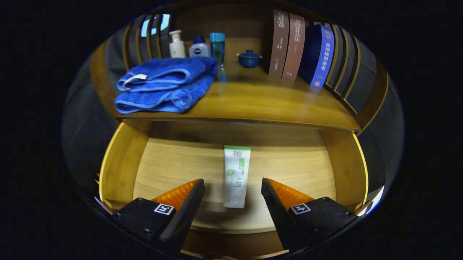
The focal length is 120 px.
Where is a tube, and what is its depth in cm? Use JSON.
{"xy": [236, 175], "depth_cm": 20.9}
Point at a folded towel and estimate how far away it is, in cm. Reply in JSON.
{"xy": [166, 85], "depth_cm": 13.4}
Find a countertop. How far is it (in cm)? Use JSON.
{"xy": [260, 104], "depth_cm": 16.8}
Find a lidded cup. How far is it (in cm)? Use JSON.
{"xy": [249, 58], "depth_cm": 25.4}
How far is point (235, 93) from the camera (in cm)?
18.8
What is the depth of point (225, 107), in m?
0.162
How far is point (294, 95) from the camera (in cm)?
19.7
